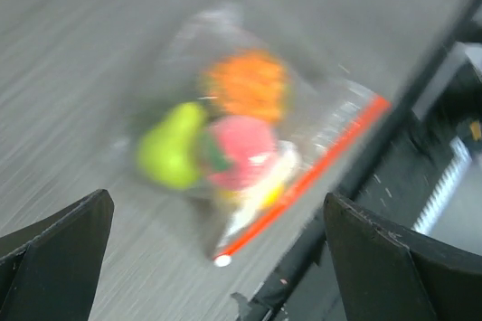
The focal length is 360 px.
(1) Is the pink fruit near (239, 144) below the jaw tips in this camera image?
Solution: no
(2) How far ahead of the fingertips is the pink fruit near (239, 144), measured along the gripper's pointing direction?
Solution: 13.2 centimeters
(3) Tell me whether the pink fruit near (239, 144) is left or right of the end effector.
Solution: right
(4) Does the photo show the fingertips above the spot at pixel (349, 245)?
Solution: yes
